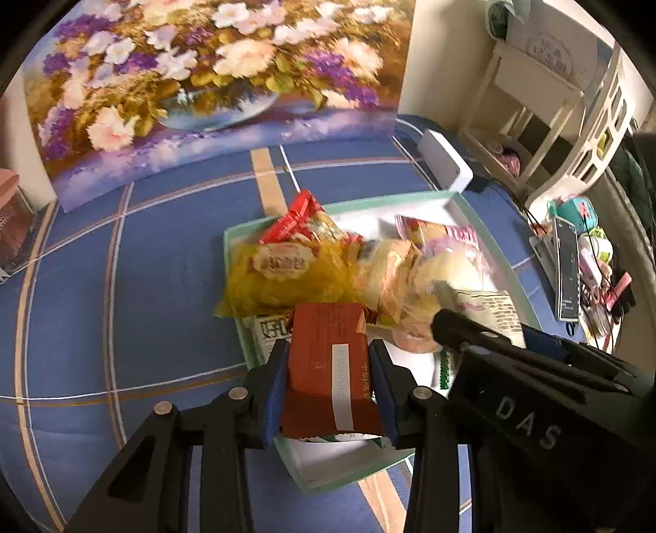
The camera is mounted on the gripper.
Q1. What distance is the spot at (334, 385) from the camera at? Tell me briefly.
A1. Close to 0.096 m.

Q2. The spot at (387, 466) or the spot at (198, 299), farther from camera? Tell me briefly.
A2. The spot at (198, 299) is deeper.

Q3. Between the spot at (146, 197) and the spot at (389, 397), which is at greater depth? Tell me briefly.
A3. I'd go with the spot at (146, 197).

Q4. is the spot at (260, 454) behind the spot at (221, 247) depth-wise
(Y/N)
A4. N.

